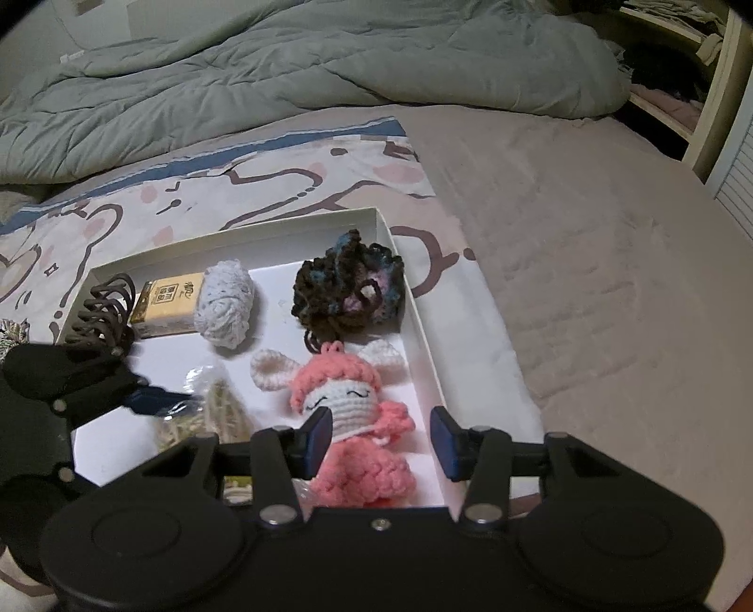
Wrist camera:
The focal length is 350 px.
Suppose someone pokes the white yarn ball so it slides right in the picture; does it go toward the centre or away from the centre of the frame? Toward the centre.
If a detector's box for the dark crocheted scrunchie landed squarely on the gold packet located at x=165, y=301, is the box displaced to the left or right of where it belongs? Left.
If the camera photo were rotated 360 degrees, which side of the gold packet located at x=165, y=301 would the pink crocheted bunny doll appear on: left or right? Right.
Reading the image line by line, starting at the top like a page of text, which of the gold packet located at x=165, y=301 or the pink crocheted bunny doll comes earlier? The gold packet.
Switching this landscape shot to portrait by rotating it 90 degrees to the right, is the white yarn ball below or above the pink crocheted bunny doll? Above.
